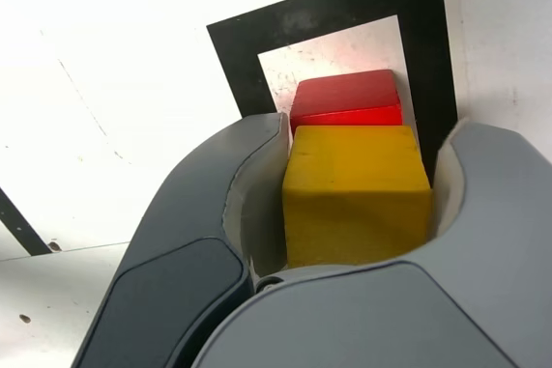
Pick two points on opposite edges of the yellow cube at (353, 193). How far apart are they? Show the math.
Real span ≈ 4.0 cm
Opposite edges: (282, 197), (429, 189)
Span in the image = √((429 − 282)² + (197 − 189)²) = 147 px
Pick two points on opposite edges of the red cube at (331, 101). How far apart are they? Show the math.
Real span ≈ 3.9 cm
Opposite edges: (292, 105), (397, 96)
Span in the image = √((397 − 292)² + (105 − 96)²) = 105 px
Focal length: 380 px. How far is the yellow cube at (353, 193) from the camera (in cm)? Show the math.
Distance = focal length × real span / span in the image = 380 × 4.0 / 147 = 10.3 cm
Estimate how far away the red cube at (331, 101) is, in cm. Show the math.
Distance = focal length × real span / span in the image = 380 × 3.9 / 105 = 14.1 cm
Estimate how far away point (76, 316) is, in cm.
29.4
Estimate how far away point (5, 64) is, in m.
0.19
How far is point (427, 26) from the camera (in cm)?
15.2
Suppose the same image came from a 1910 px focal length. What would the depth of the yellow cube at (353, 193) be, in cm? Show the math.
Distance = focal length × real span / span in the image = 1910 × 4.0 / 147 = 52.0 cm
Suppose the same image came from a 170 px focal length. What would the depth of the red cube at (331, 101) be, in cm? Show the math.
Distance = focal length × real span / span in the image = 170 × 3.9 / 105 = 6.3 cm
